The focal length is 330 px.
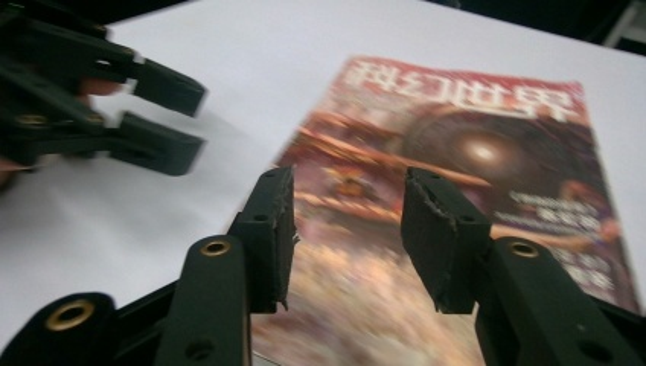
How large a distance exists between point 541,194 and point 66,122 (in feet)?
0.789

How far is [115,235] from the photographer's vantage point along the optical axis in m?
0.175

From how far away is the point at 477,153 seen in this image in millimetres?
213

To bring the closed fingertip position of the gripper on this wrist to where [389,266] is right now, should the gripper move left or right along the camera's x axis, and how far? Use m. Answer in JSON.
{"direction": "right", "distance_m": 0.023}

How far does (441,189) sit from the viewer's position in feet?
0.289

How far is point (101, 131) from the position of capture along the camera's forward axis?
5.67 inches

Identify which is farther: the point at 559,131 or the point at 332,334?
the point at 559,131

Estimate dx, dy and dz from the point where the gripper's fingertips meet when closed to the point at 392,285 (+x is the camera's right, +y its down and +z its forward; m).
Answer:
(0.023, 0.040, 0.038)

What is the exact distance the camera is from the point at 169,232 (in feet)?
0.580

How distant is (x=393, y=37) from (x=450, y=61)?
7.1 cm

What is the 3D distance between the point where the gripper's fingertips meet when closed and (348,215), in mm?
67

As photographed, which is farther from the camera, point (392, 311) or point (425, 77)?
point (425, 77)

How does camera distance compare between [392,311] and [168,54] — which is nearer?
[392,311]

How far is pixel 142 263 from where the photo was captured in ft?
0.539

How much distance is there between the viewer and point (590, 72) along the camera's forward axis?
0.302 m

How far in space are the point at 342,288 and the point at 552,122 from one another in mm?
206

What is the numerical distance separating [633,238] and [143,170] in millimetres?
284

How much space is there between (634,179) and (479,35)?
0.718ft

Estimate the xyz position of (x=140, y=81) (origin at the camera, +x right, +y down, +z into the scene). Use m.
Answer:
(-0.109, -0.061, 0.198)

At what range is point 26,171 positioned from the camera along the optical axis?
20.1cm

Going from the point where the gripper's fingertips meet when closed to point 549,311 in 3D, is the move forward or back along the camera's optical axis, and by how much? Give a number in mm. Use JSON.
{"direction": "back", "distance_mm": 60}

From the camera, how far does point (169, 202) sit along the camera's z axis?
0.192 m

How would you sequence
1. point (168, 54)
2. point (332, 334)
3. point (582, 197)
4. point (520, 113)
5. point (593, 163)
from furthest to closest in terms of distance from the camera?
point (168, 54), point (520, 113), point (593, 163), point (582, 197), point (332, 334)

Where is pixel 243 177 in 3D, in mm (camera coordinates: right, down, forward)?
(-49, -3, 206)

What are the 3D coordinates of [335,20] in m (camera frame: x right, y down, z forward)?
(0.016, -0.188, 0.383)

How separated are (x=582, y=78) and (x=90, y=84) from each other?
1.259 feet

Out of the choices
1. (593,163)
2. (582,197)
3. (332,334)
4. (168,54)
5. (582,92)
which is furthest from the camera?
(168,54)
